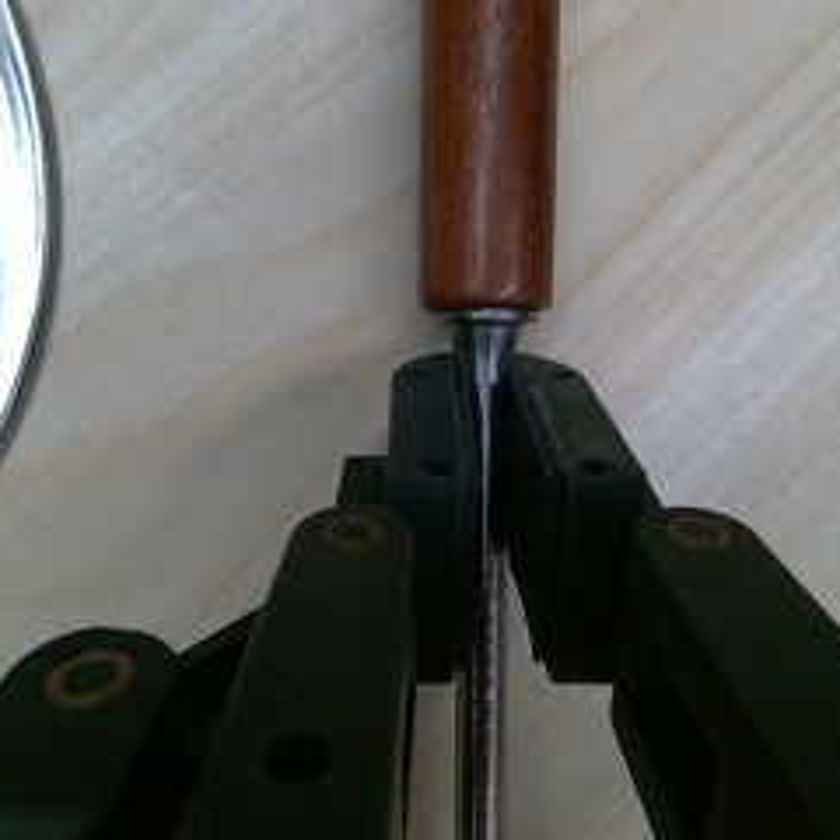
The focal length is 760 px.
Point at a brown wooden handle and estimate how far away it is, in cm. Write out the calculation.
Position in the image: (488, 75)
Edges: (425, 154), (554, 157)
Size in the image = √((554 − 425)² + (157 − 154)²) = 129 px
True size ≈ 1.5 cm
Depth = focal length × true size / size in the image = 760 × 1.5 / 129 = 8.8 cm
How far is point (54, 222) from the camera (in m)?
0.105
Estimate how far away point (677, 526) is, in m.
0.077
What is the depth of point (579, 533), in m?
0.077
